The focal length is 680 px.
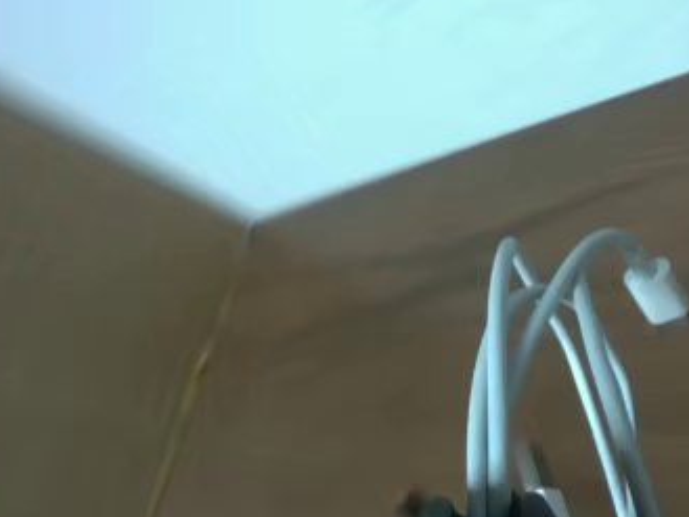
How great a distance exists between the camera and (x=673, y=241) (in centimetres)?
32.3

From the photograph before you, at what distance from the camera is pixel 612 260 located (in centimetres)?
34.7

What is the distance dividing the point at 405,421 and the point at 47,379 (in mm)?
320

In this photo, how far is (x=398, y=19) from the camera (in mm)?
404

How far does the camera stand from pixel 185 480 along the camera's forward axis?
1.930 feet

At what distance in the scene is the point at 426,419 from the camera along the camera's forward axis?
15.84 inches

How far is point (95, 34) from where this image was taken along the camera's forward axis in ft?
1.689

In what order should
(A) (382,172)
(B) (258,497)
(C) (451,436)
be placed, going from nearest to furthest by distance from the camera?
(C) (451,436)
(B) (258,497)
(A) (382,172)

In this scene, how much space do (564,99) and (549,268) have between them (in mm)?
114

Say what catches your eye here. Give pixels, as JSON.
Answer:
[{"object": "white cable", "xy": [579, 363]}]

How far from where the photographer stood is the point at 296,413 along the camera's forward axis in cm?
50.9

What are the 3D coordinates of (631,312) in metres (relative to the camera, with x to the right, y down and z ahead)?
(0.144, 0.027, 0.322)

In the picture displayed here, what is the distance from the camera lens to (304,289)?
0.575m

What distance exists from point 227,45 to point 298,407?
25.5cm

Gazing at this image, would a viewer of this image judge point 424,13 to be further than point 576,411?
Yes

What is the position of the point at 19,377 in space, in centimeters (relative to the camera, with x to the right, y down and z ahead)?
(-24.6, 9.4, 58.1)

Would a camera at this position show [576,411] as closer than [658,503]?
No

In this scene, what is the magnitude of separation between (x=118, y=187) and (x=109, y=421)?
0.202 meters
